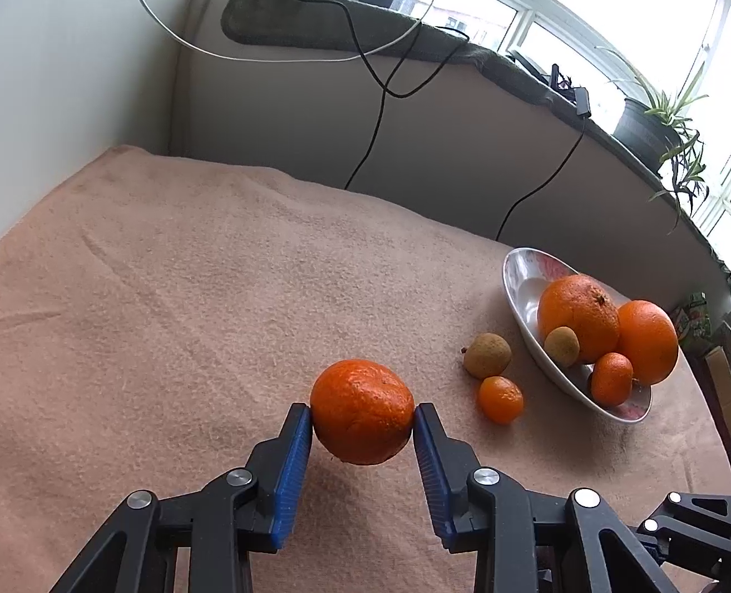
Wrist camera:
Input: Which one's nearer, the point at column 303, row 501 or the point at column 332, row 67? Format: JSON
Output: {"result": "point at column 303, row 501"}
Input: How far away from the viewer does the point at column 221, row 55 sit in m? Format: JSON
Output: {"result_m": 0.318}
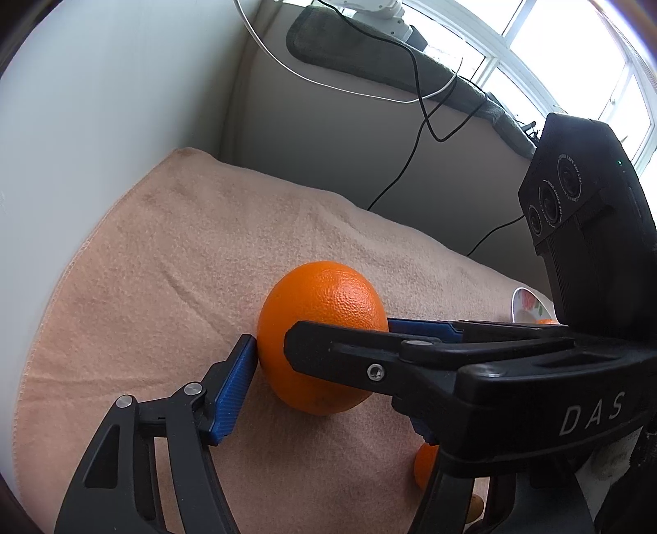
Input: Which one's nearer, the point at column 355, row 454 or the point at column 237, row 164? Format: JSON
Output: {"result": "point at column 355, row 454"}
Input: How far away from the viewer does the point at column 317, row 214 sit in m? Format: JSON
Output: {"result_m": 0.218}
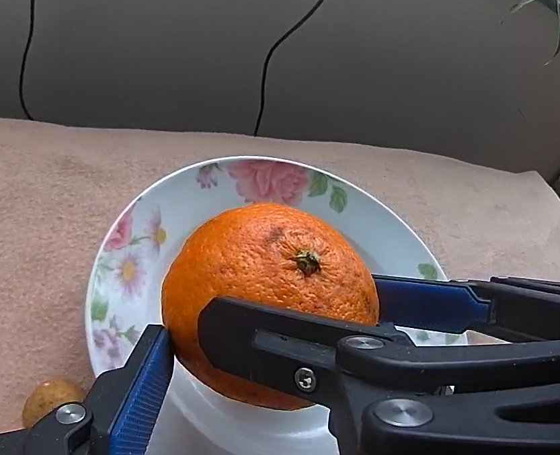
Input: Which one's nearer, the point at column 551, row 277 or the point at column 254, row 121? Format: JSON
Output: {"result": "point at column 551, row 277"}
Input: How far away from the viewer does the point at column 78, row 293 sit in m? Format: JSON
Output: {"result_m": 0.172}
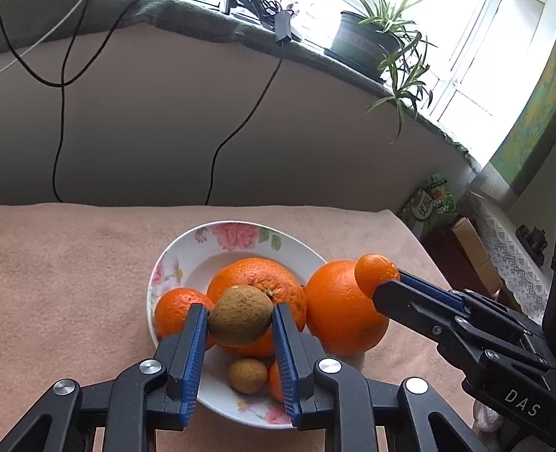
Input: Which one's nearer, the point at column 321, row 82 or the point at column 354, row 307? Format: JSON
Output: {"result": "point at column 354, row 307"}
Input: How far away from the viewer does the point at column 408, row 25 sit in m? Format: JSON
Output: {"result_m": 0.452}
